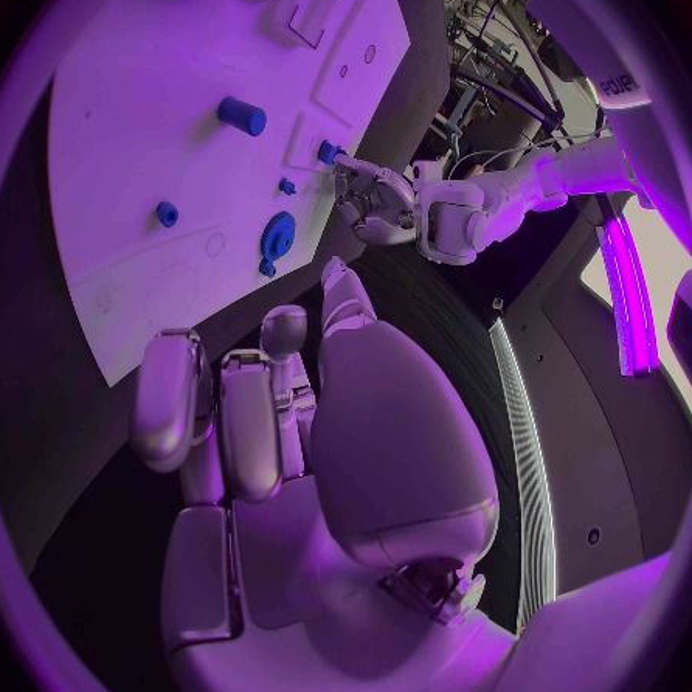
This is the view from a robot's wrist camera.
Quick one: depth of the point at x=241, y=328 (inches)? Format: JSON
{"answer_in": 13.3}
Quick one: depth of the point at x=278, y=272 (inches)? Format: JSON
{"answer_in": 13.4}
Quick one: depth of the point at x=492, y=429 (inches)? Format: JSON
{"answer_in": 56.1}
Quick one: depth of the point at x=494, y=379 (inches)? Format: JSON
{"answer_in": 74.5}
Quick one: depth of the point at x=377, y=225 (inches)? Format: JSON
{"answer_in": 11.7}
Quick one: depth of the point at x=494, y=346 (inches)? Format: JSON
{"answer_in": 93.6}
